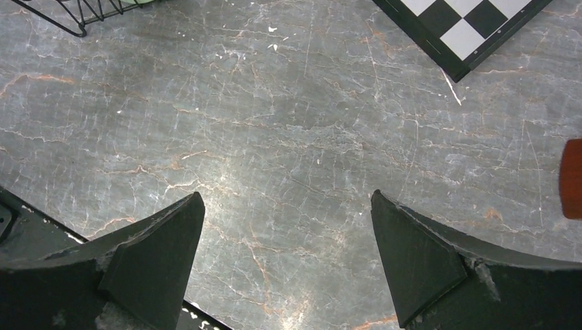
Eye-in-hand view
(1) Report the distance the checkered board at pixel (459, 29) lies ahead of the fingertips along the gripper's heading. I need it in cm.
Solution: 24.8 cm or so.
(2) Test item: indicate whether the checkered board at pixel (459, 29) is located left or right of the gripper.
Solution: Should be right.
